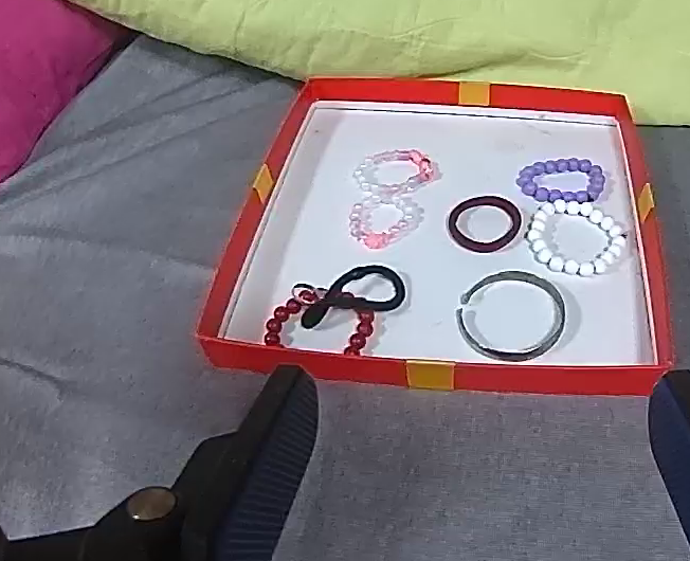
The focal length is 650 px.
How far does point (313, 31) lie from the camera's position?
515 millimetres

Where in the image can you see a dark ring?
(485, 223)

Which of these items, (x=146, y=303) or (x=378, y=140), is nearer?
(x=146, y=303)

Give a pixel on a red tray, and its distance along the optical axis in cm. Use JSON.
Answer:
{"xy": [435, 372], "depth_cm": 34.3}

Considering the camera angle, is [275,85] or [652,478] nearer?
[652,478]

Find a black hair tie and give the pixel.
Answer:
(361, 289)

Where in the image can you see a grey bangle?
(511, 301)

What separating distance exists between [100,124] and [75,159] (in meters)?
0.061

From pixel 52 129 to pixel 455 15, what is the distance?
0.395 meters

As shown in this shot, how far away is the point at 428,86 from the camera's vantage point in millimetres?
513

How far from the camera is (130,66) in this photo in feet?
1.996

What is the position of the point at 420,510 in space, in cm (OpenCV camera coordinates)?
(3.4, 11.6, 31.2)

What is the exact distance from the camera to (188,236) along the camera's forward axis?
0.460 meters

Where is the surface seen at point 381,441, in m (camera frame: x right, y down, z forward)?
(0.017, 0.086, 0.340)

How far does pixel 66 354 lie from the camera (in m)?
0.403

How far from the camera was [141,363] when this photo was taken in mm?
392

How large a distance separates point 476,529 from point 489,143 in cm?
30.1

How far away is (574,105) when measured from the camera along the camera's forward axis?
0.490m

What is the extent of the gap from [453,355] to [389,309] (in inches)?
1.98

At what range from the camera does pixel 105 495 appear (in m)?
0.336

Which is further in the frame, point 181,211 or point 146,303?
point 181,211
